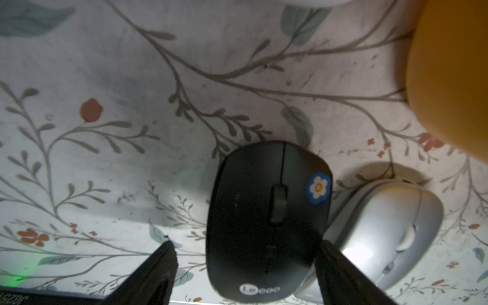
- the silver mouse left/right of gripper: right
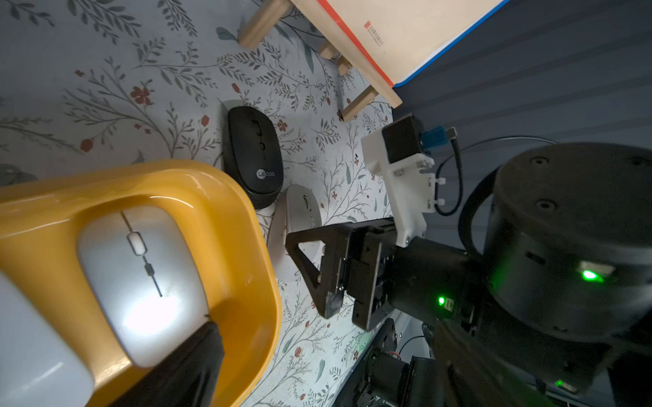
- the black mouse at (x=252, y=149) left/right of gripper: left
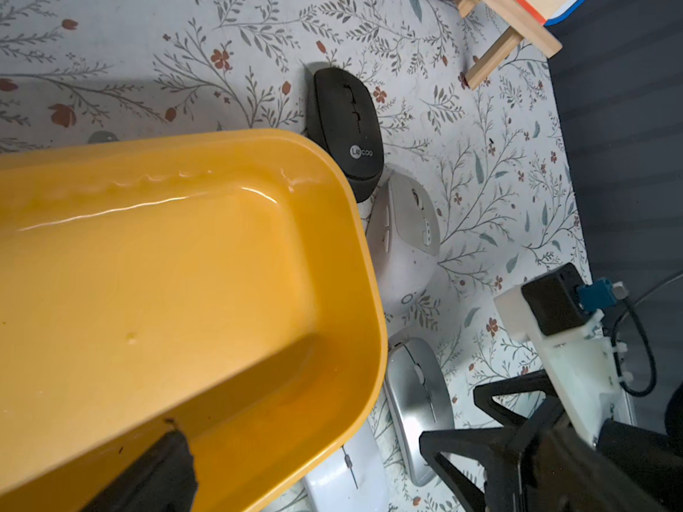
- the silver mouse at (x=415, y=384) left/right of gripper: right
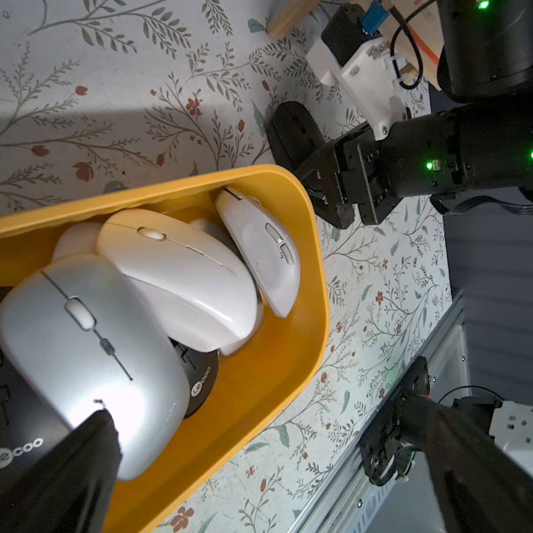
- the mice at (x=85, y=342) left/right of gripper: left
